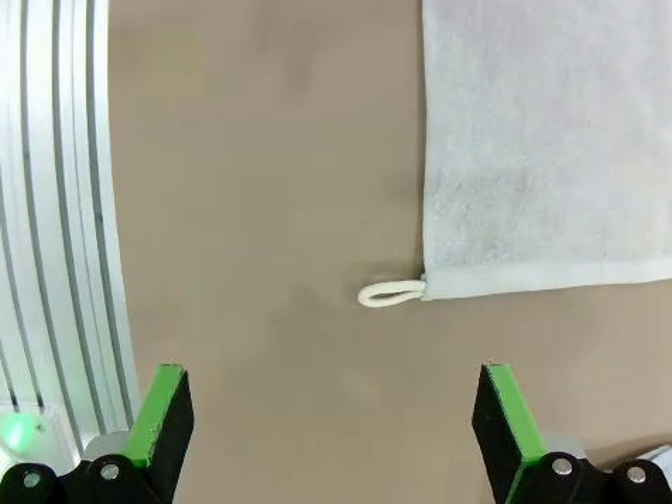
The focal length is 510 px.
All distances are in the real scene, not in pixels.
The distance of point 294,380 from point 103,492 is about 8.3 inches.
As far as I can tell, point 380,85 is 9.9 inches from the camera.
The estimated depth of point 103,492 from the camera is 3.2 inches.
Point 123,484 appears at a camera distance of 3.4 inches.
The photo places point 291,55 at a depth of 9.5 inches.
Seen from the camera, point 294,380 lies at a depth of 11.4 inches.
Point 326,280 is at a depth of 10.9 inches.
